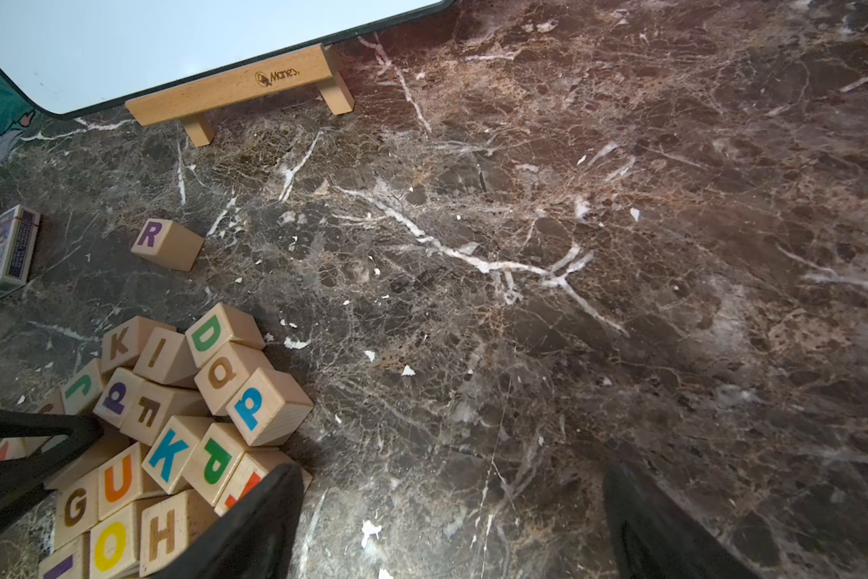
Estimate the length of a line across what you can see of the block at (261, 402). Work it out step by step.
Actual span ≈ 3.9 cm
Edge pixels: (242, 385), (293, 431)
Apparent span = √((293 − 242)² + (431 − 385)²) = 69 px
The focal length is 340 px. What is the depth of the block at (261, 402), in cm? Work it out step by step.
Depth = focal length × actual span ÷ apparent span = 340 × 3.9 ÷ 69 = 19.2 cm
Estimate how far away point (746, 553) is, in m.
0.143
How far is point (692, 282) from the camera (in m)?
0.185
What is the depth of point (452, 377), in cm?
20.0
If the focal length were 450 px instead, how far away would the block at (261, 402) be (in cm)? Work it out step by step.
Depth = focal length × actual span ÷ apparent span = 450 × 3.9 ÷ 69 = 25.4 cm
